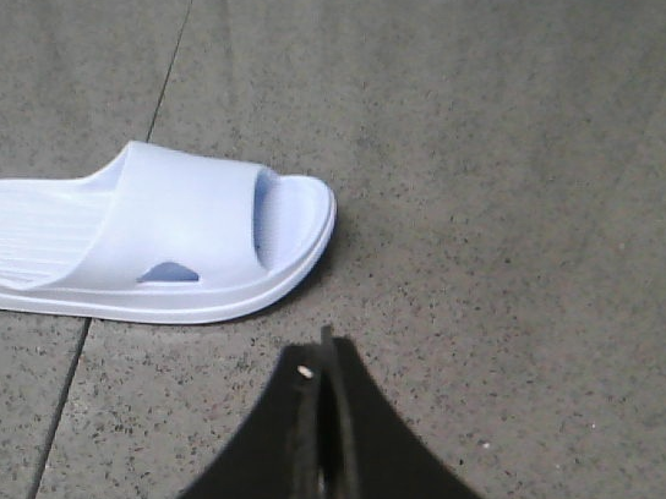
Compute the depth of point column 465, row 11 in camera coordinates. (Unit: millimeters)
About 603 mm
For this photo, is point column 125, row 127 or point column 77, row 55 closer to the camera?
Point column 125, row 127
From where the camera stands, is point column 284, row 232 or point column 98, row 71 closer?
Point column 284, row 232
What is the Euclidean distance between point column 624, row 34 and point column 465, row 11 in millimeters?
About 148 mm
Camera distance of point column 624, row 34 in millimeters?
About 576 mm
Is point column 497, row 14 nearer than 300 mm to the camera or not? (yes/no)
No
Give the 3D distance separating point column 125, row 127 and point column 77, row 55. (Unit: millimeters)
About 127 mm
